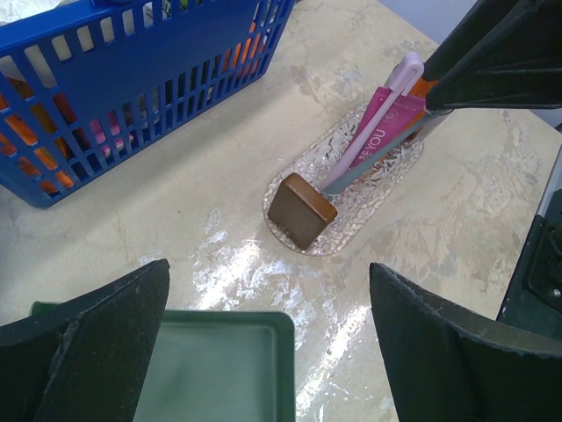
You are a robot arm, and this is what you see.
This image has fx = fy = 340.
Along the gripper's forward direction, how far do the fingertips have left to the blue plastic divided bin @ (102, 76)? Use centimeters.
16.8
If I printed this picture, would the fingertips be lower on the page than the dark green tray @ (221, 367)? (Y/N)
N
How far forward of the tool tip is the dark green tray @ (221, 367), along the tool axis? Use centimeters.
2.4
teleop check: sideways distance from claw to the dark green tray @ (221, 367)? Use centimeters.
5.1 to the left
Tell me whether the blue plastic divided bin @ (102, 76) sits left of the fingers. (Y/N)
Y
